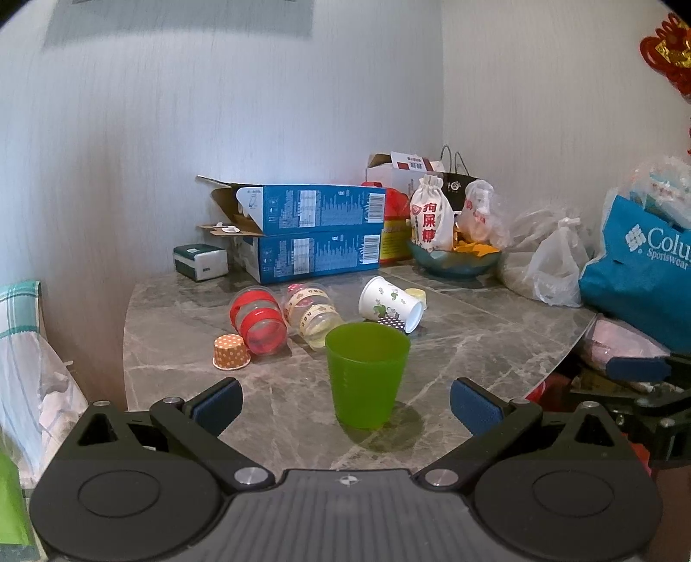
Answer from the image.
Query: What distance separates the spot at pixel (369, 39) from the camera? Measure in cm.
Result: 81.1
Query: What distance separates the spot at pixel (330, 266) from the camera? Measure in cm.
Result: 72.1
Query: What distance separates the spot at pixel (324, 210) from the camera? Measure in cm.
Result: 66.3
